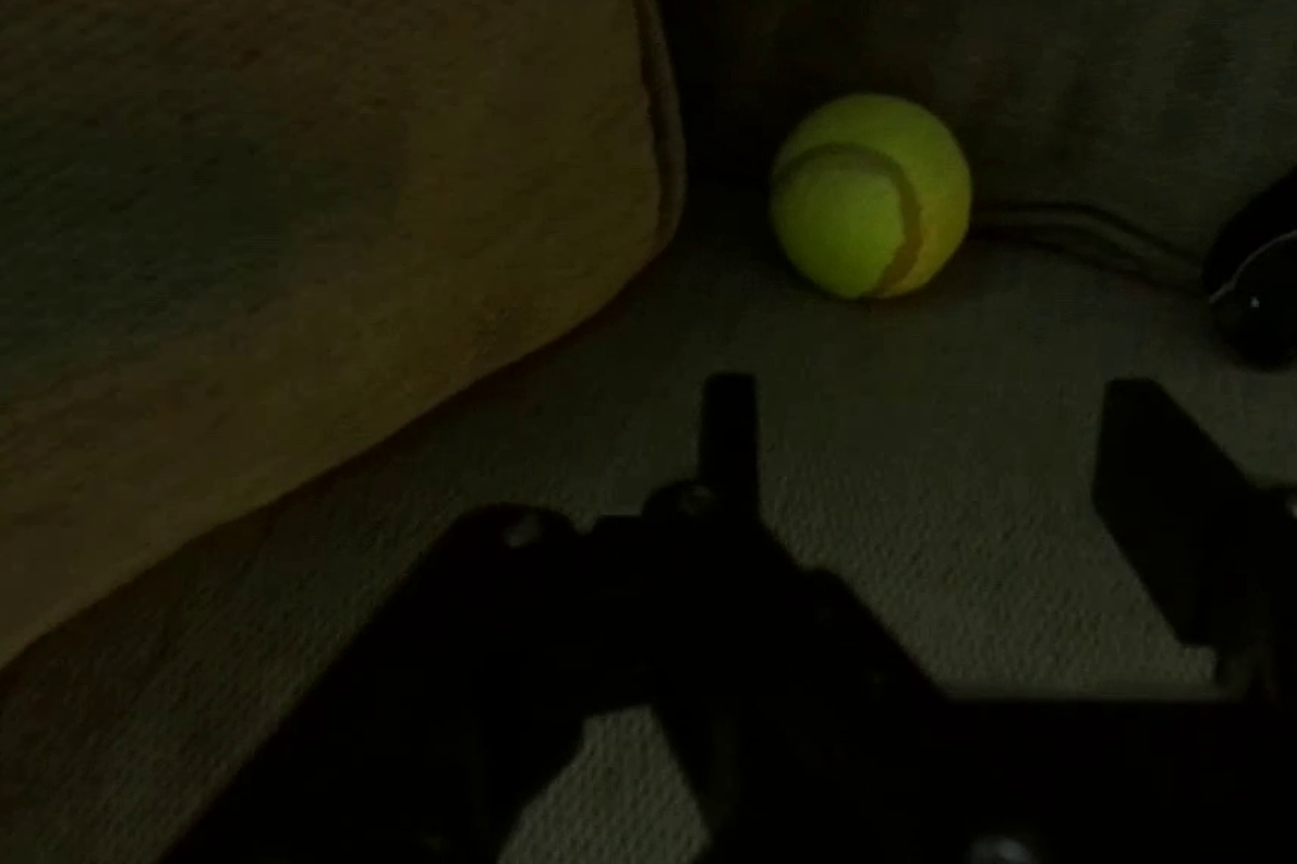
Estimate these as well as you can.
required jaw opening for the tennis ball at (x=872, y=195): 6.0 centimeters
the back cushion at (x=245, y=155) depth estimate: 18.5 centimeters
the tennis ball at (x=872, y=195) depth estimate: 32.9 centimeters
